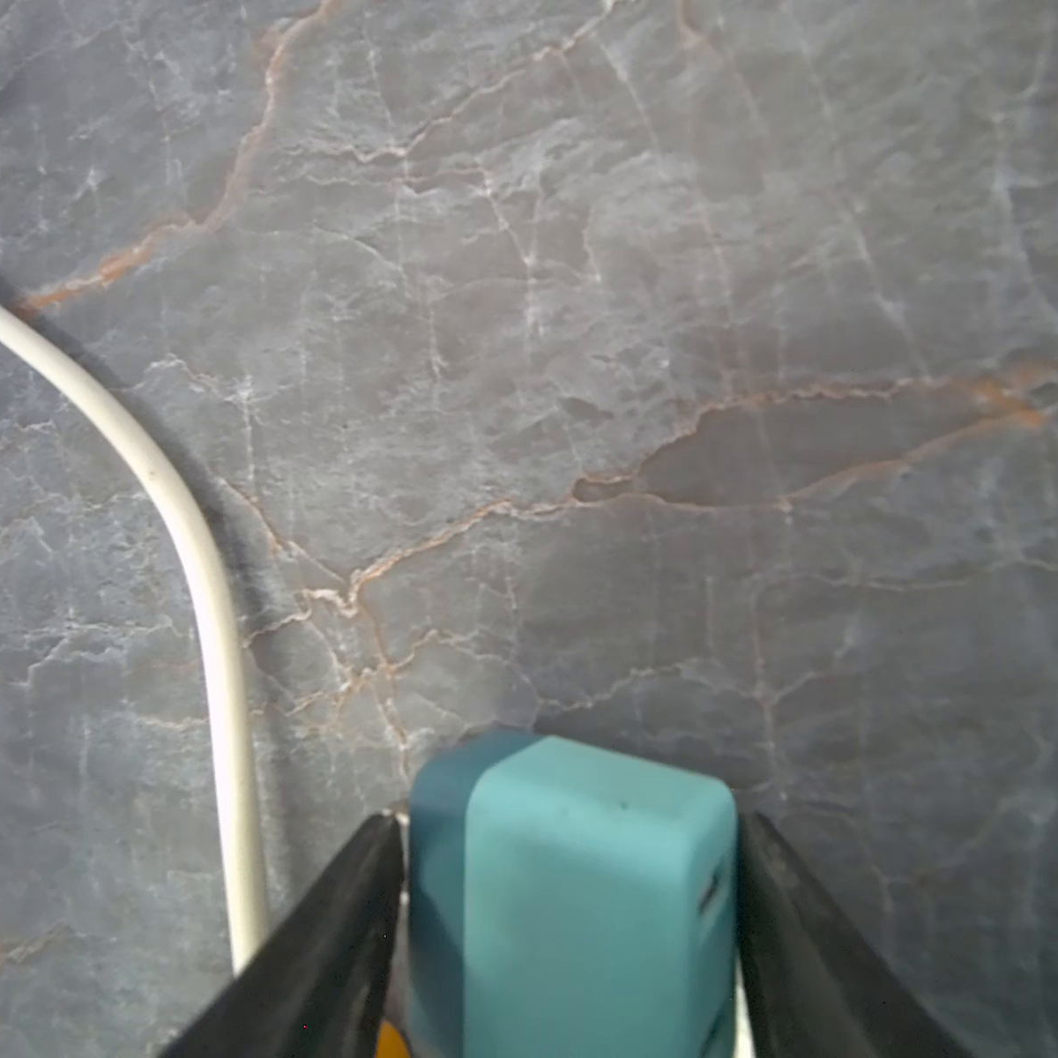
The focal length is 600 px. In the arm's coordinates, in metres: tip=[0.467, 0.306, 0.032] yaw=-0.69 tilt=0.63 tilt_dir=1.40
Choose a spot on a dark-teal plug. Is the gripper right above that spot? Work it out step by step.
Dark-teal plug: at (579, 915)
Spot straight below the gripper: (555, 850)
Offset right in the image ≈ 0.009 m
Offset up in the image ≈ 0.001 m
Image right, in the arm's axes = (cos(yaw), sin(yaw)) = (cos(-0.69), sin(-0.69)) = (0.771, -0.637)
Image up, in the arm's axes = (-sin(yaw), cos(yaw)) = (0.637, 0.771)
Move = offset right × image right + offset up × image up = 0.009 × (0.771, -0.637) + 0.001 × (0.637, 0.771) = (0.008, -0.005) m
New position = tip + move = (0.467, 0.306) + (0.008, -0.005) = (0.475, 0.301) m
Distance to move = √(0.008² + (-0.005)²) = 0.009 m
Lined up (within 0.02 m)? 0.009 < 0.02, so yes
